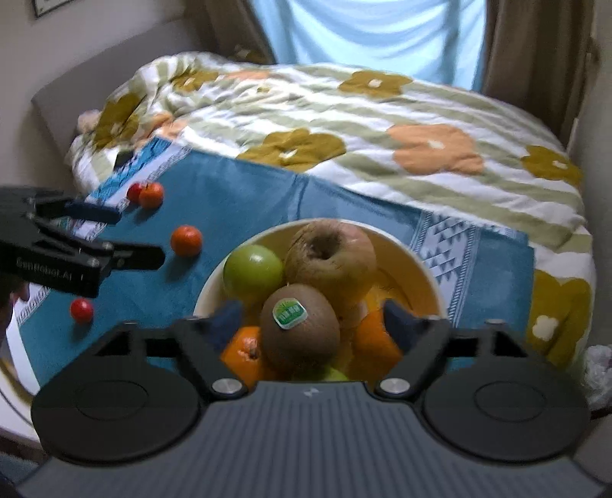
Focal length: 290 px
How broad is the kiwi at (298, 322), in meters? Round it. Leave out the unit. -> 0.05
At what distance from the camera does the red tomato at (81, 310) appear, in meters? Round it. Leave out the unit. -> 0.24
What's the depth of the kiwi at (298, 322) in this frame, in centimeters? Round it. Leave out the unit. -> 16
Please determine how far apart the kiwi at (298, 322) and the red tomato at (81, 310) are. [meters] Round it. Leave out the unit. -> 0.27
